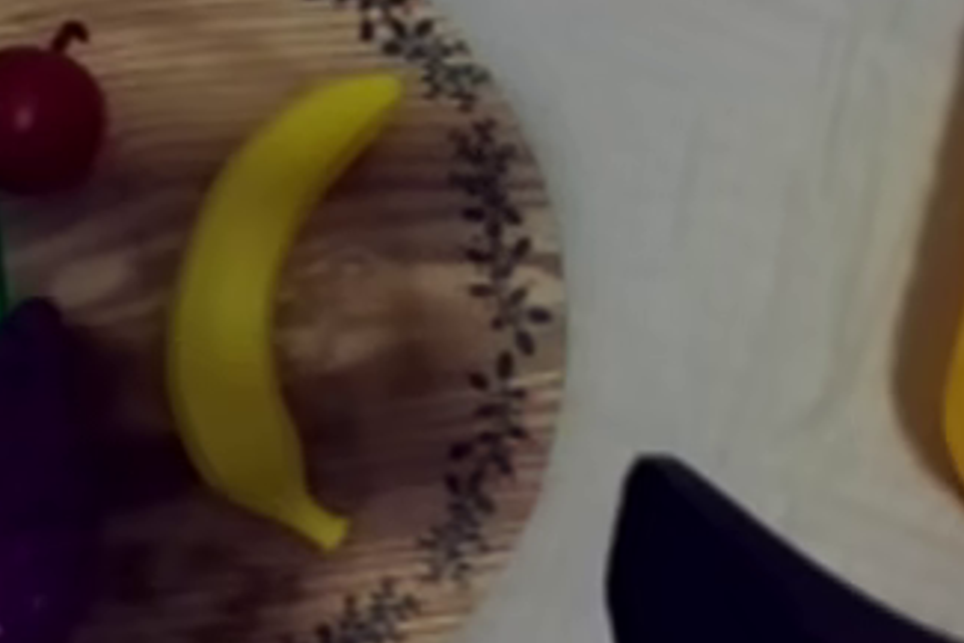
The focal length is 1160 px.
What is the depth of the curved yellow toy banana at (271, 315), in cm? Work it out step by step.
Actual span ≈ 12.5 cm
Edge pixels: (248, 508), (298, 96)
Span in pixels = √((298 - 248)² + (508 - 96)²) = 415 px
Depth = focal length × actual span / span in pixels = 1160 × 12.5 / 415 = 34.9 cm
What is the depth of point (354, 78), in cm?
35.3
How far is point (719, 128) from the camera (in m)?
0.383
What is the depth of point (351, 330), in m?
0.369
